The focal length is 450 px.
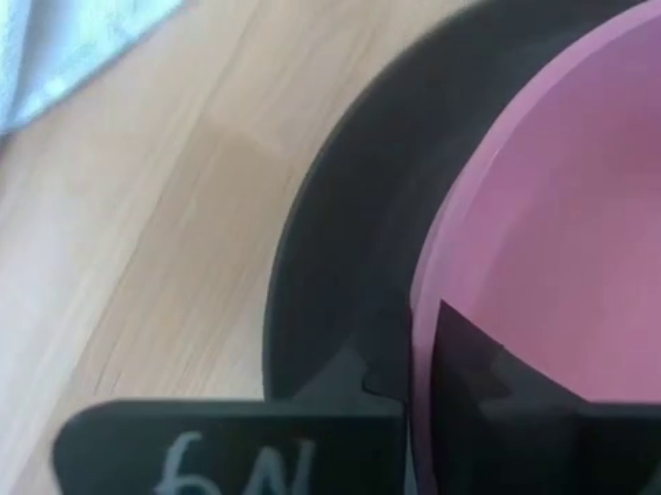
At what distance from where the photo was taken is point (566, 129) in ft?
0.367

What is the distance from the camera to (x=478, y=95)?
15.3 centimetres

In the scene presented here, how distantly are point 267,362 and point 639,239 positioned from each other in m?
0.125

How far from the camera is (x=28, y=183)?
0.178m

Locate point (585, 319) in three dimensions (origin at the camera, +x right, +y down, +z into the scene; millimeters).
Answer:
(78, 22, 130)

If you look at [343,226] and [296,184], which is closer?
[343,226]

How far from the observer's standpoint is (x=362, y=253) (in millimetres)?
154

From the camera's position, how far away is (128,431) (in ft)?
0.118

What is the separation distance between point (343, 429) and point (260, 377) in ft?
0.483

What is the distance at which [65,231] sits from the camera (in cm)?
17.7

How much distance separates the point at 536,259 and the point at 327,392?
9.0 centimetres

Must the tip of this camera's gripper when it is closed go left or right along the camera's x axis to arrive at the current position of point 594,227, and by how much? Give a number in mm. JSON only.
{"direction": "right", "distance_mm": 60}

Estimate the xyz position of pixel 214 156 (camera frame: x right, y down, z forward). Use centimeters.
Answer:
(-4.4, -3.5, 17.5)

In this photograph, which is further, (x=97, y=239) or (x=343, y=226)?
(x=97, y=239)

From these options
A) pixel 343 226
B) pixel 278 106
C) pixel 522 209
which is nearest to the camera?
pixel 522 209

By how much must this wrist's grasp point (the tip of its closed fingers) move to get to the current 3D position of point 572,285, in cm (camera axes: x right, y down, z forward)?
(5.4, -0.7, 2.0)

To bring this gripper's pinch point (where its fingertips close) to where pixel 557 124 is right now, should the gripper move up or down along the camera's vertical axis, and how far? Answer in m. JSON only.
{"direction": "up", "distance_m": 0.050}

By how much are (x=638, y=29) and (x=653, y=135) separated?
3.7 cm

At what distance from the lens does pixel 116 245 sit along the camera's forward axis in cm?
17.7

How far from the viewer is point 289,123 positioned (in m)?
0.174

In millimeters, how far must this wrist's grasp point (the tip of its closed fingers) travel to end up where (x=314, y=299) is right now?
50

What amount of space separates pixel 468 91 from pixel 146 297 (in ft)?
0.466

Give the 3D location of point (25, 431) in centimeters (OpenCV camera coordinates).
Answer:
(-11.7, 7.1, 17.9)

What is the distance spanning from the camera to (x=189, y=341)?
176mm

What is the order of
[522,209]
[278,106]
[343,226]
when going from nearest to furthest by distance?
[522,209]
[343,226]
[278,106]

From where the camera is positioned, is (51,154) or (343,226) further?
(51,154)

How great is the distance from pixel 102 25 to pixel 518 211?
0.163 m
